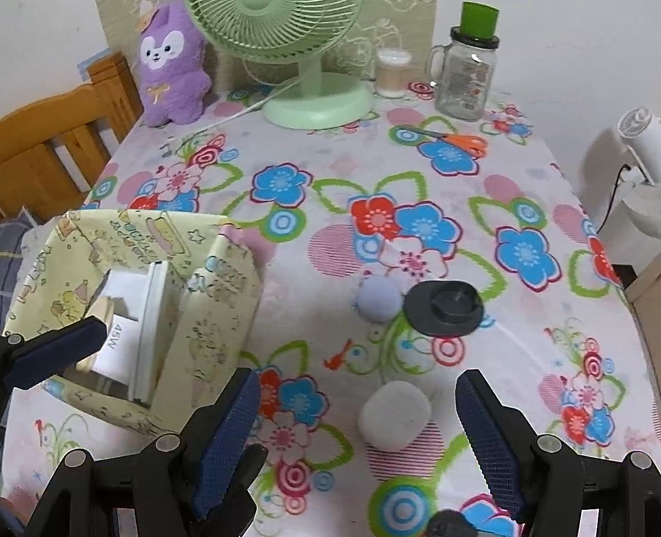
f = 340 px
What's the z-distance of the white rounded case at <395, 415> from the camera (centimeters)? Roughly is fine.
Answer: 22 centimeters
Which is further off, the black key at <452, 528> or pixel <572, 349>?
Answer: pixel <572, 349>
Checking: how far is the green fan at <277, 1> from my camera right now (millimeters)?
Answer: 271 millimeters
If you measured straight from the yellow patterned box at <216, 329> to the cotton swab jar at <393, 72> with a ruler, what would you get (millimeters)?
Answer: 459 millimeters
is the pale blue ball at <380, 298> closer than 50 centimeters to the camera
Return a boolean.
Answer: true
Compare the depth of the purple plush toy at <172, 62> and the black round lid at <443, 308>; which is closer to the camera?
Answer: the black round lid
